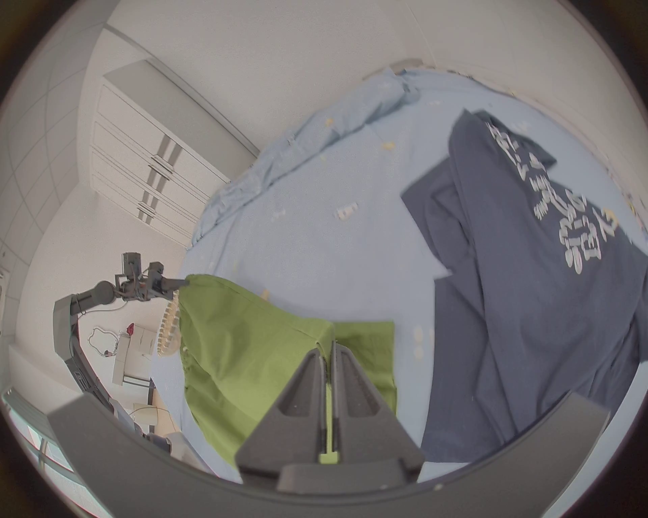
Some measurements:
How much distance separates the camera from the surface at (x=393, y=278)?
Around 214 mm.

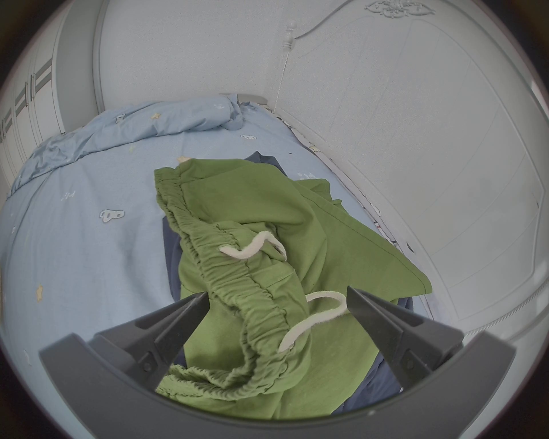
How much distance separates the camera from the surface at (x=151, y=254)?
Around 165 mm.

